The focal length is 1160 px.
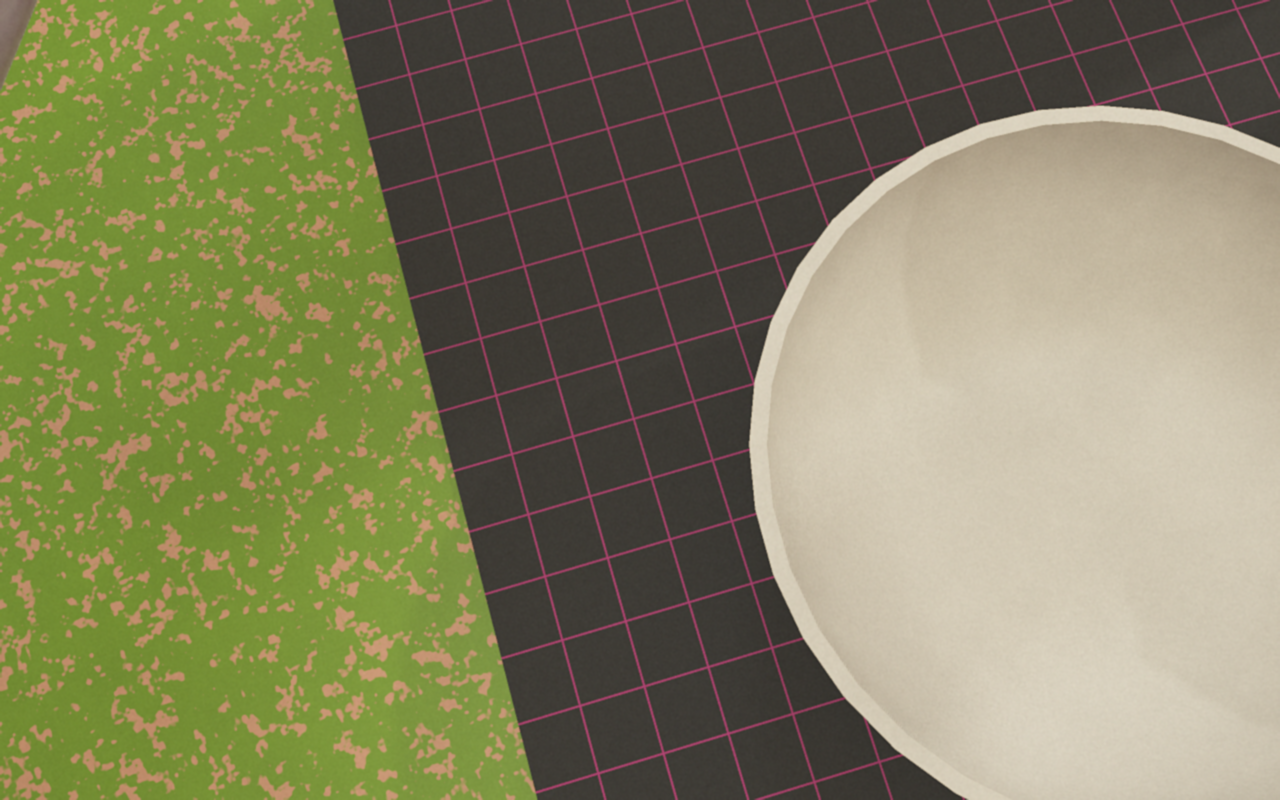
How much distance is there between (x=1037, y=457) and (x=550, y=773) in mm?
114

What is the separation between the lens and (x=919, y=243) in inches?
8.99

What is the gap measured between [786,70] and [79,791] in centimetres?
20.9

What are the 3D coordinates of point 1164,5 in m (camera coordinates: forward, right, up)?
(0.262, 0.119, 0.089)

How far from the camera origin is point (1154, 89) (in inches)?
10.09

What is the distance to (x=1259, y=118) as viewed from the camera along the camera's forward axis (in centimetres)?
25.4

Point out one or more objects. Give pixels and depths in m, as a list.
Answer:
- bowl [1042,457]: 0.232 m

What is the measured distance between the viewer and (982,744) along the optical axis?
204 mm

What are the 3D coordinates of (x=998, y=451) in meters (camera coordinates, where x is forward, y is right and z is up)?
(0.232, 0.072, -0.010)

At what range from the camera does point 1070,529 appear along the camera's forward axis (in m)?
0.228

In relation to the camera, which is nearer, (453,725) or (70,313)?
(453,725)

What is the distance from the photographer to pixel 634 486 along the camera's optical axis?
0.776ft

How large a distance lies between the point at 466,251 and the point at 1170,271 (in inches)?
5.73

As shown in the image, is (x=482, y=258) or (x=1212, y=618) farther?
(x=482, y=258)

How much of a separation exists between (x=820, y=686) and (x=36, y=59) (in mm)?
223

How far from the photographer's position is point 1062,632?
223 millimetres

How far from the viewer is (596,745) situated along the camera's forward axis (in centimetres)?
22.4
